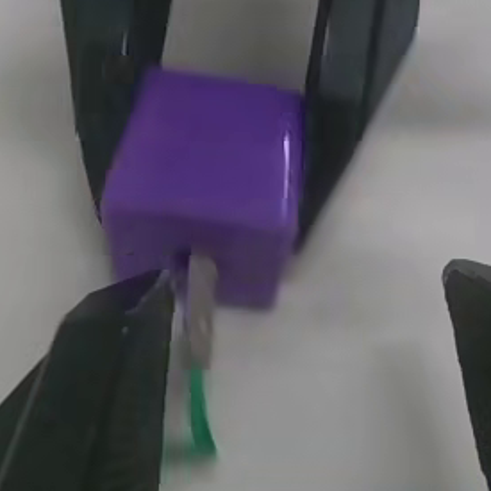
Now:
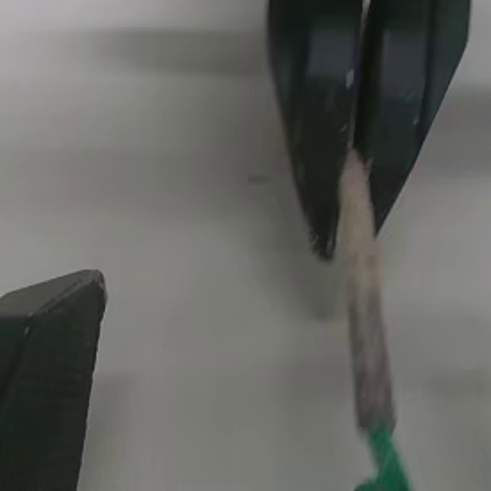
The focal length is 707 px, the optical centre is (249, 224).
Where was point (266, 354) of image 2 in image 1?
hidden
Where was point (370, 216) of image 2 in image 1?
moved
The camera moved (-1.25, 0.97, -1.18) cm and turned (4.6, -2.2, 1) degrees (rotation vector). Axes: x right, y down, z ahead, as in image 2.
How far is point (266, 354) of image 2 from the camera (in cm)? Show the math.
Match in image 1: hidden, so can't triangulate
Depth by eye ~ 12.4 cm
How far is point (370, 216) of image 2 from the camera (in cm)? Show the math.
Match in image 1: it moved, so can't triangulate
Depth by eye ~ 11.2 cm
